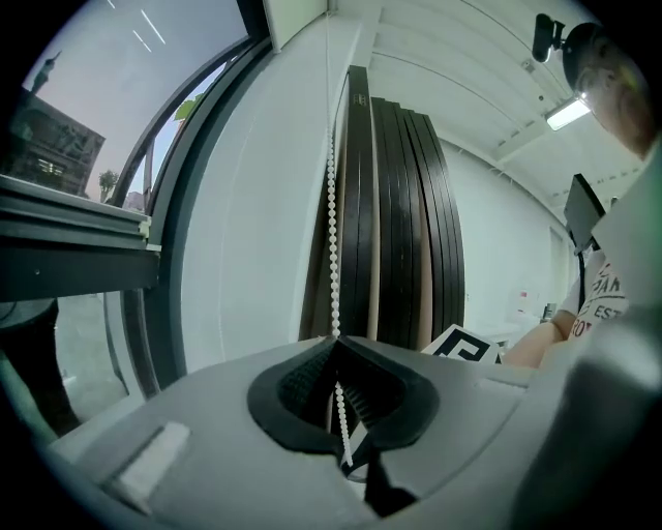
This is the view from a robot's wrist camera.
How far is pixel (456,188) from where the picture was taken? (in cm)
Approximately 132.7 cm.
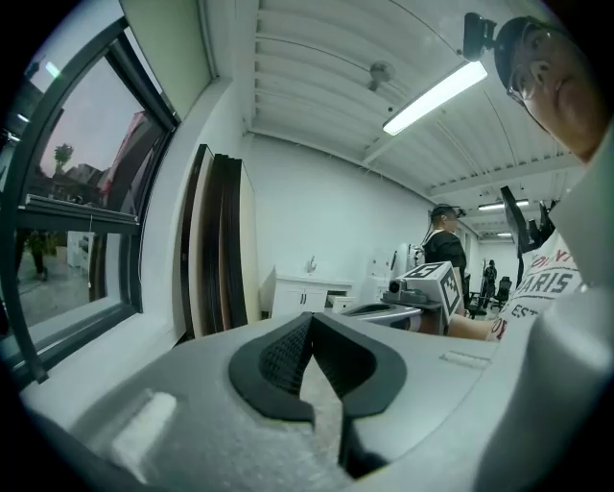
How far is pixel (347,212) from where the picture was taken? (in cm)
Approximately 225.4 cm.
